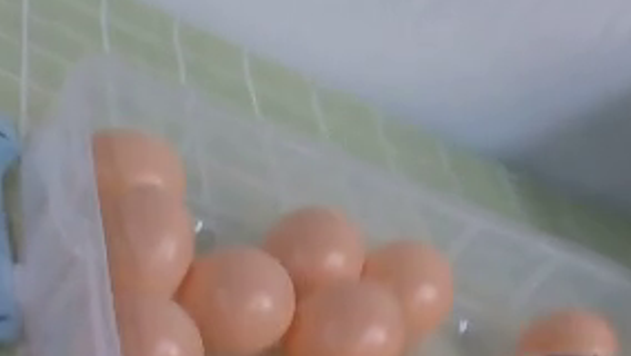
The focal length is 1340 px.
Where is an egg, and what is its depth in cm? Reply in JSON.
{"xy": [238, 299], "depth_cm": 48.6}
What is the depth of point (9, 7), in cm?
68.8
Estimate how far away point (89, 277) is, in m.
0.390
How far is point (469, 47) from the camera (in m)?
0.796
